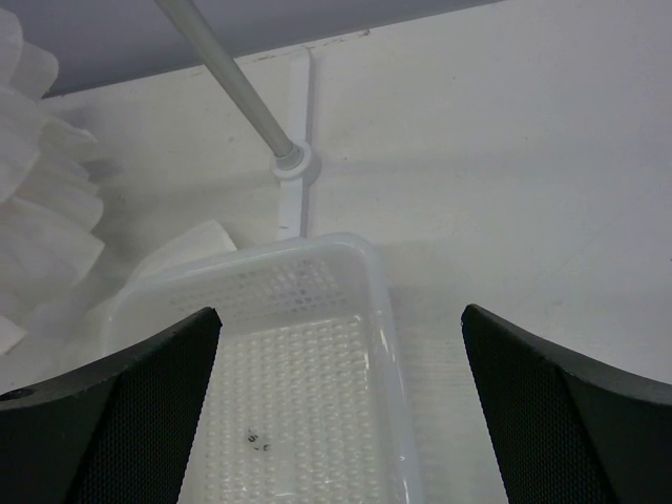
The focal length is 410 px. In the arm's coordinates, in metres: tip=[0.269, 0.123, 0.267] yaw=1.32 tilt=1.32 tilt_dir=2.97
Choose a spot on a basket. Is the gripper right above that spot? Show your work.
Basket: at (305, 422)
Where the gripper would land: (430, 392)
Error right in the image ≈ -0.119 m
Error up in the image ≈ -0.024 m
Image right, in the arm's axes = (cos(yaw), sin(yaw)) = (cos(1.32), sin(1.32)) = (0.248, 0.969)
Image up, in the arm's axes = (-sin(yaw), cos(yaw)) = (-0.969, 0.248)
Move = error right · image right + error up · image up = -0.119 · (0.248, 0.969) + (-0.024) · (-0.969, 0.248) = (-0.006, -0.121) m
New position = tip + move = (0.269, 0.123) + (-0.006, -0.121) = (0.263, 0.002) m
Distance to move = √((-0.006)² + (-0.121)²) = 0.121 m
Lined up (within 0.02 m)? 0.121 ≥ 0.02, so no
